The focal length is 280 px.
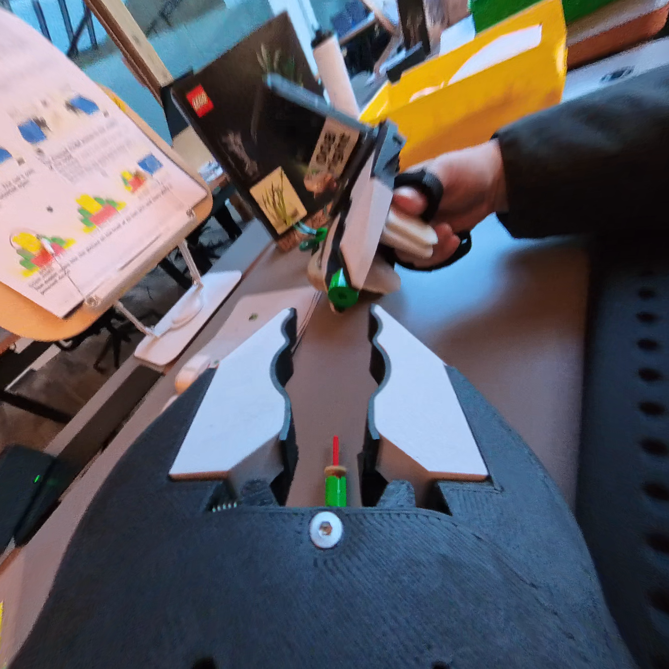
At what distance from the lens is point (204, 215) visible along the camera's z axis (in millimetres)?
474

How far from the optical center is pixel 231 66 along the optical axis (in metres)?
0.377

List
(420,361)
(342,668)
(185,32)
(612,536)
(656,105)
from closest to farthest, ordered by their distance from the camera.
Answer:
1. (342,668)
2. (420,361)
3. (612,536)
4. (656,105)
5. (185,32)

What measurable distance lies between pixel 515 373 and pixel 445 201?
0.140m

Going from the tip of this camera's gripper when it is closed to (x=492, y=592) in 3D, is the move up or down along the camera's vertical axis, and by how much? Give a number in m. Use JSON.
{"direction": "down", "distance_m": 0.054}

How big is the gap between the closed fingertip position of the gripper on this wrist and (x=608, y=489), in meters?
0.166

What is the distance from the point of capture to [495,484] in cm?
6.1

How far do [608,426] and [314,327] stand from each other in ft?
0.903

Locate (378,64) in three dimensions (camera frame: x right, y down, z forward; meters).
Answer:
(0.180, -1.093, 1.138)

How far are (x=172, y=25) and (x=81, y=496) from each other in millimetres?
5764

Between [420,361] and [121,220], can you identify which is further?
[121,220]

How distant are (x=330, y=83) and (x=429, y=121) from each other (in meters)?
0.525

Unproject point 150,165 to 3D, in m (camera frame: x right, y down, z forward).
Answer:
(-0.286, -0.262, 0.436)

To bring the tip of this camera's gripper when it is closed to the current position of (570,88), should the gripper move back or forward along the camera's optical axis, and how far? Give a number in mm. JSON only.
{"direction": "forward", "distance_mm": 284}

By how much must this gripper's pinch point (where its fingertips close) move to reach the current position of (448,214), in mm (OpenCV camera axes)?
(92, -81, 72)

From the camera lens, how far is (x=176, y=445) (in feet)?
0.227

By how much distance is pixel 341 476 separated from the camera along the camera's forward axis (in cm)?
21.2

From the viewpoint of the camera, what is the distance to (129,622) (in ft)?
0.133

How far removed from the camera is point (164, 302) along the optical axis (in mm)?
2794

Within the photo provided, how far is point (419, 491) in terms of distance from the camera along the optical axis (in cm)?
6.4

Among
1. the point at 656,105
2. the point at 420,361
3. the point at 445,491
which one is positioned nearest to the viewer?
the point at 445,491

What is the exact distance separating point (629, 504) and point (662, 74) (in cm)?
27.8

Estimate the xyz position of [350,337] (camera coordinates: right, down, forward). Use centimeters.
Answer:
(1.8, 0.4, 31.7)

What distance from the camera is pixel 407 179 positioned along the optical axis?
17.7 cm

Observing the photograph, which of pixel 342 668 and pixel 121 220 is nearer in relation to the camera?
pixel 342 668

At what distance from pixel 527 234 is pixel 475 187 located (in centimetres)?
7.6

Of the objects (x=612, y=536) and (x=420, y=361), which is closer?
(x=420, y=361)
